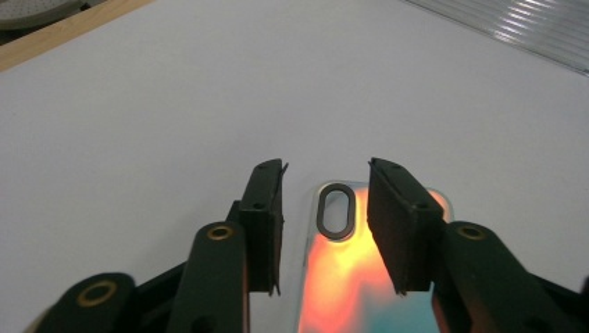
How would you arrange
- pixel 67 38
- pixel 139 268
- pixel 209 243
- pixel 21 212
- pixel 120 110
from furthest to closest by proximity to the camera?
pixel 67 38 → pixel 120 110 → pixel 21 212 → pixel 139 268 → pixel 209 243

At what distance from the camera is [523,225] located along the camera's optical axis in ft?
0.52

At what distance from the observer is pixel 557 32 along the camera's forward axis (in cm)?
24.2

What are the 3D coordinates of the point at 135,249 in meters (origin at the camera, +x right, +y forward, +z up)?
(-0.089, 0.167, -0.046)

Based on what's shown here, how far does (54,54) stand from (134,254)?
0.754 feet

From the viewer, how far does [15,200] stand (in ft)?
0.62

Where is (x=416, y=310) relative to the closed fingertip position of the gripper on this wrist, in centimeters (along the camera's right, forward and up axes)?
(4.7, 2.7, -6.0)

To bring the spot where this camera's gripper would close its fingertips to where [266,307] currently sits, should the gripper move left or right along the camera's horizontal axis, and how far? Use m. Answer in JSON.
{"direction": "left", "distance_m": 0.024}

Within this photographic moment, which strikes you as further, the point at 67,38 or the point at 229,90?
the point at 67,38

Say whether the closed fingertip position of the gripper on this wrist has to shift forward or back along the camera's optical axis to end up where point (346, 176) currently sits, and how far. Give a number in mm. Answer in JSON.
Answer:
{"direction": "forward", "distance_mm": 70}

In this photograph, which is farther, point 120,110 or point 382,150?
point 120,110

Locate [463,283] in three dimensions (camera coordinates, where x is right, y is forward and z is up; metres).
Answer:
(0.033, 0.058, -0.023)

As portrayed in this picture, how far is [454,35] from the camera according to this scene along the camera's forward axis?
25.2 centimetres

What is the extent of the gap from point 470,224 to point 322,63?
198mm

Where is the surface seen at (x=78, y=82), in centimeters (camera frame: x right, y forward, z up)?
(-18.2, 25.2, 7.1)

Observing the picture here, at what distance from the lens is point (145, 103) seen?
23.2 cm

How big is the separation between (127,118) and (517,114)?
0.906ft

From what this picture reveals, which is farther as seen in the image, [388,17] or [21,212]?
[388,17]

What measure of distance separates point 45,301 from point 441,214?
192 millimetres

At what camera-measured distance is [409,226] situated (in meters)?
0.07

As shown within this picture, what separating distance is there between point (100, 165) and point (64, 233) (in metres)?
0.05

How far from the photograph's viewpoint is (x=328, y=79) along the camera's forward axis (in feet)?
0.76

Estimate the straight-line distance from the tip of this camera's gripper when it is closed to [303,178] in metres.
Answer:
0.07

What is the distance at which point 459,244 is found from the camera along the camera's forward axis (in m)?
0.07

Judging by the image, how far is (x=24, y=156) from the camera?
211 millimetres

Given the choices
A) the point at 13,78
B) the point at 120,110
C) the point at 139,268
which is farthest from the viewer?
the point at 13,78

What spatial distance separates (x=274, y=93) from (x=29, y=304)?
190 millimetres
